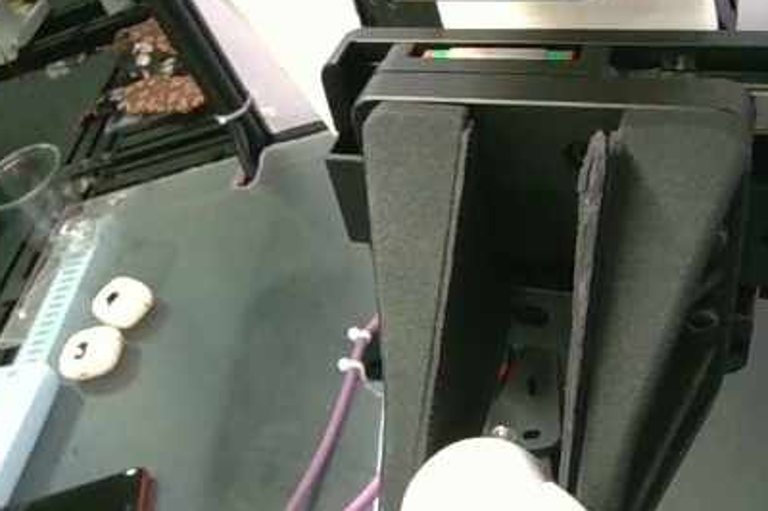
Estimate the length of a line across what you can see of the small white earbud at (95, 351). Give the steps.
True size ≈ 5.7 cm
Endpoints: (59, 363), (121, 343)
Size in pixels = √((121 − 59)² + (363 − 343)²) = 65 px
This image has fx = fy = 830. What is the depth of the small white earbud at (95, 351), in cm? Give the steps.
Depth = focal length × true size / size in pixels = 830 × 5.7 / 65 = 72.8 cm
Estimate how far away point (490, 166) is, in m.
0.156
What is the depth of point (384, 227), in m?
0.151
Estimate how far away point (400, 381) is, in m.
0.146
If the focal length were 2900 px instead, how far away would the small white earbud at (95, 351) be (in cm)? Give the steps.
Depth = focal length × true size / size in pixels = 2900 × 5.7 / 65 = 254.3 cm
